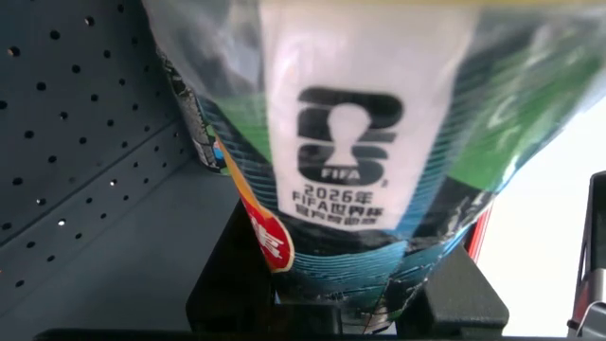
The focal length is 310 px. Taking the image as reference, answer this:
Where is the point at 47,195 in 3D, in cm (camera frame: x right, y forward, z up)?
(-19.5, 23.4, -1.5)

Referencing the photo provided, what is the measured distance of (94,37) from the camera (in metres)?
0.21

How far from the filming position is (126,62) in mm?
243

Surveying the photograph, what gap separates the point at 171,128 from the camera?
1.024 feet

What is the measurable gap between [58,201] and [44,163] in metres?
0.04

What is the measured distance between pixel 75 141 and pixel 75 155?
1.3cm

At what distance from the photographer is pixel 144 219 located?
313 millimetres

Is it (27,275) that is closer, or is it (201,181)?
(27,275)

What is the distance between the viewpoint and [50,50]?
0.20 metres

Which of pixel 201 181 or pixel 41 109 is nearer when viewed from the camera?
pixel 41 109

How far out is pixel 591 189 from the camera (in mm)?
487

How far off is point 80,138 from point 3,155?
5.0cm

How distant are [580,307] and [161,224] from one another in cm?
51.1

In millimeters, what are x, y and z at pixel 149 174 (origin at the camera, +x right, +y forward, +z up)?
(-155, 310, 1)

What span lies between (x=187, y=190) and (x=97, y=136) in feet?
0.36

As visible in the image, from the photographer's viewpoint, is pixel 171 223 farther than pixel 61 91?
Yes

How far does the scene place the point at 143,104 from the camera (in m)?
0.27

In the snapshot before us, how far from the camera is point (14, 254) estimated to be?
0.752 ft

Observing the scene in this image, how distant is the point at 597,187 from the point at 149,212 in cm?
64.7

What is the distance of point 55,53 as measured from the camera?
0.20m

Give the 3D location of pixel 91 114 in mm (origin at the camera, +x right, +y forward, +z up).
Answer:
(-164, 237, 48)
